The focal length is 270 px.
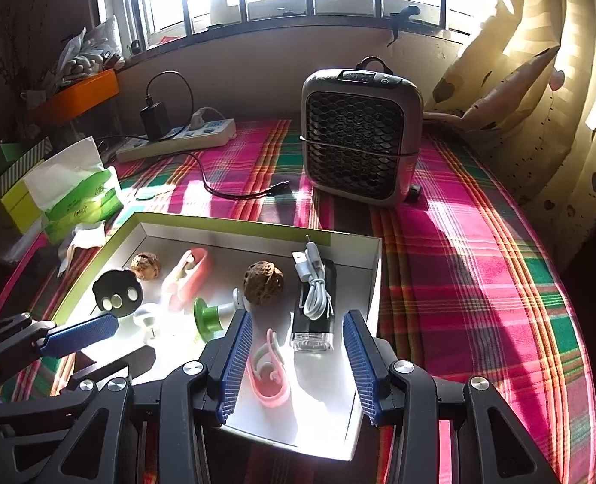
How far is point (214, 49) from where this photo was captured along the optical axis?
17.48 inches

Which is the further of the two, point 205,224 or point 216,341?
point 205,224

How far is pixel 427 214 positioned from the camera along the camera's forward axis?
257 millimetres

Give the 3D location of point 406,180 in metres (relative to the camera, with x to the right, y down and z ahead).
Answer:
(0.101, -0.057, 0.227)

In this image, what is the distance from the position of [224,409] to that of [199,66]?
635 mm

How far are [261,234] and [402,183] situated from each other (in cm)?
13.5

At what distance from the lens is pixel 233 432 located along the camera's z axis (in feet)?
0.331

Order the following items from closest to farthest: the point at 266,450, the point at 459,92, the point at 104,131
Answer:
the point at 266,450
the point at 459,92
the point at 104,131

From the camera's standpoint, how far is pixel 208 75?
19.08 inches

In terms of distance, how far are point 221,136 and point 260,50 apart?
0.233m

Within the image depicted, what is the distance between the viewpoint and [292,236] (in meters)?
0.204

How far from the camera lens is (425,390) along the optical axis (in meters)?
0.063

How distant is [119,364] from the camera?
0.318 feet

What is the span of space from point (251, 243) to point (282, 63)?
442mm

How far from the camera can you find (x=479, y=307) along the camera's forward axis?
6.80 inches

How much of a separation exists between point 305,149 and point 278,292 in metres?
0.152

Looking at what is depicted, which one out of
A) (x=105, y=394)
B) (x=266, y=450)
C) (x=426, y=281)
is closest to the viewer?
(x=105, y=394)

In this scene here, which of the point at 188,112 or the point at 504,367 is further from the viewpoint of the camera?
the point at 188,112

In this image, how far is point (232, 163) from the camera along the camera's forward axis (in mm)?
361

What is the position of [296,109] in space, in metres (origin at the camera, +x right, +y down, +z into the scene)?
(-0.003, -0.288, 0.522)

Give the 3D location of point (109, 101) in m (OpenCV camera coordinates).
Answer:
(-0.491, -0.374, 0.489)

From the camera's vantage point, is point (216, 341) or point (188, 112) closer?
point (216, 341)

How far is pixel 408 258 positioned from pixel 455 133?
354 mm
